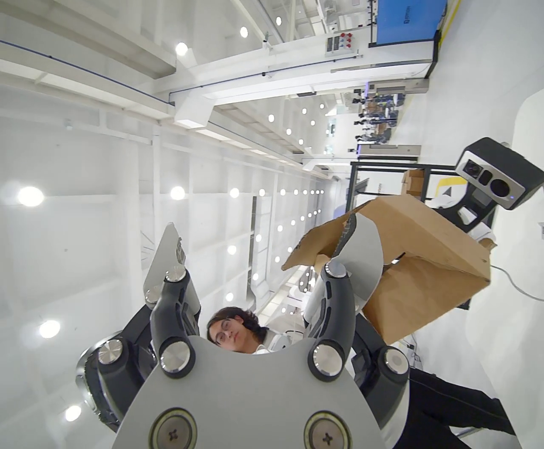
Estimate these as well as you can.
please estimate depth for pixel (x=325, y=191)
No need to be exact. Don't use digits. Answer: Six hundred forty centimetres.
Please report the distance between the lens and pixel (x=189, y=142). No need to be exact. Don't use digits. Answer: Three hundred sixty-nine centimetres.
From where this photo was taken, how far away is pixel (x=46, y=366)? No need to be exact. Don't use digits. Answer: Two hundred forty-seven centimetres.
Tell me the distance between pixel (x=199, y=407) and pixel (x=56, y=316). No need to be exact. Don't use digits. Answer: Three hundred eighty-six centimetres.
